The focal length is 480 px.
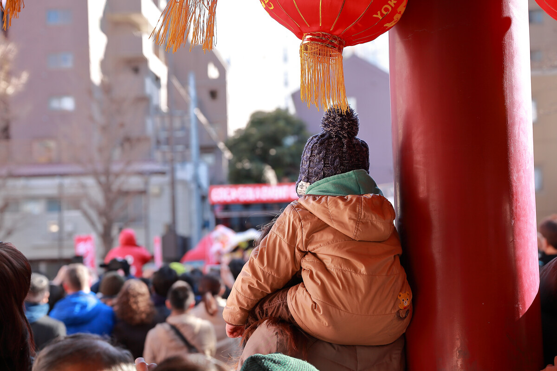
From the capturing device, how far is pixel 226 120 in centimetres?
3198

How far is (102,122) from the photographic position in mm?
18734

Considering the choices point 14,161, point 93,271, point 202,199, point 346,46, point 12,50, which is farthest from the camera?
point 202,199

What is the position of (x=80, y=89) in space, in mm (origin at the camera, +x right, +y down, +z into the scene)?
(-8709, -4226, 21312)

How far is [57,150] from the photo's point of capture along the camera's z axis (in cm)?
2198

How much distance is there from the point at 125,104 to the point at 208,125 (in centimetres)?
1216

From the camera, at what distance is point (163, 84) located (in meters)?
26.6

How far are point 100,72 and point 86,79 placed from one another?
2.25 ft

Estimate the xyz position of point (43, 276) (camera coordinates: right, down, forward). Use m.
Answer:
(-1.82, 0.71, 3.74)

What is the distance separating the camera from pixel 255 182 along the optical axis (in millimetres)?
21875

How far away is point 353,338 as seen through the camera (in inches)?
67.9

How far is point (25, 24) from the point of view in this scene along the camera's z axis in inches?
842

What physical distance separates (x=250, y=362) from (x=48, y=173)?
76.8ft

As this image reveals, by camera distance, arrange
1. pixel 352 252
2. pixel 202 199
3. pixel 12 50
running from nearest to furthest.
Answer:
1. pixel 352 252
2. pixel 12 50
3. pixel 202 199

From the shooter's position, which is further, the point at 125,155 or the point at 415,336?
the point at 125,155

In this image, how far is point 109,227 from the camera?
1791cm

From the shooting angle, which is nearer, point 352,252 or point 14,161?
point 352,252

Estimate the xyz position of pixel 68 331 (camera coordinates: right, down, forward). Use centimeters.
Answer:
(-175, 122, 404)

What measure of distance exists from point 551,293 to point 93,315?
335 cm

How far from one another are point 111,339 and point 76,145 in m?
16.6

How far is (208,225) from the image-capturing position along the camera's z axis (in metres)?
25.0

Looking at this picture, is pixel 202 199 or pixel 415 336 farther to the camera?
pixel 202 199

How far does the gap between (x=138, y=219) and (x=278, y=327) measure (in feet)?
70.4
